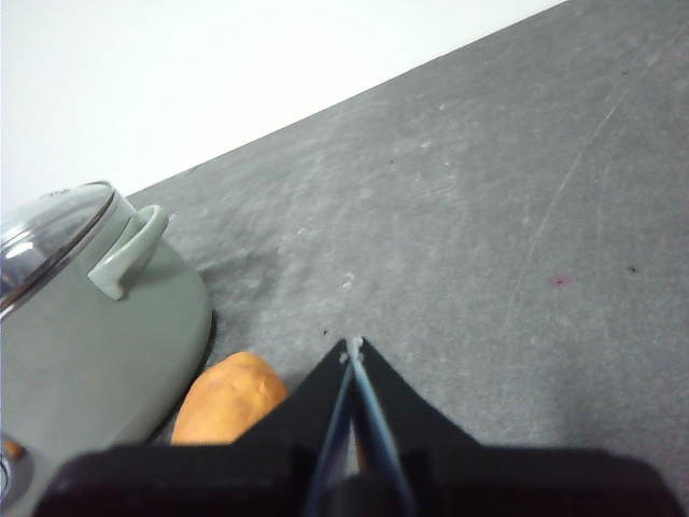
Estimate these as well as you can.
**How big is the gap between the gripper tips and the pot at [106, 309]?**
22.9cm

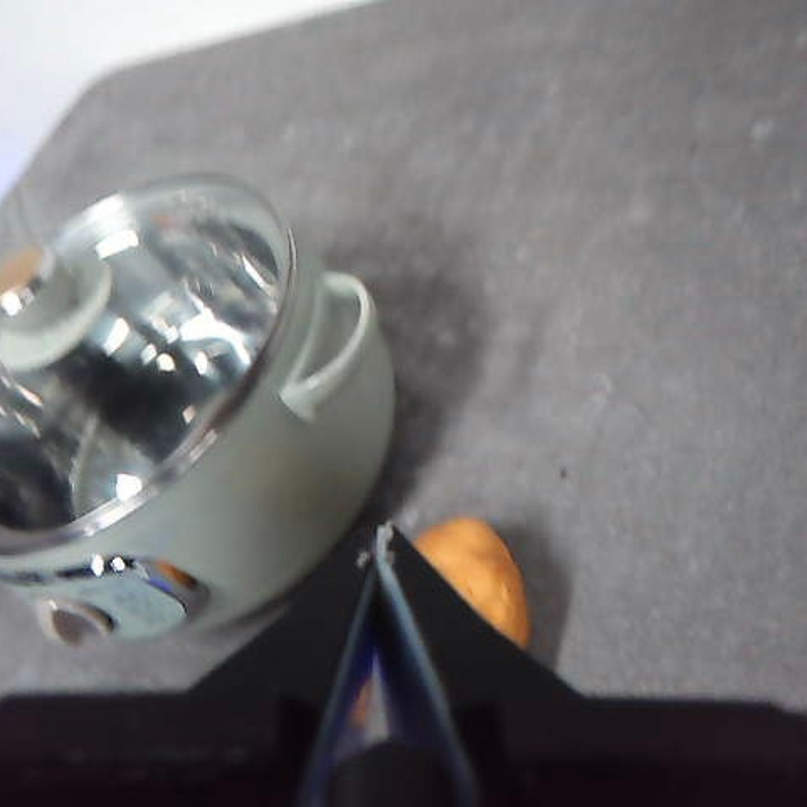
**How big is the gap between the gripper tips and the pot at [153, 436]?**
39.1cm

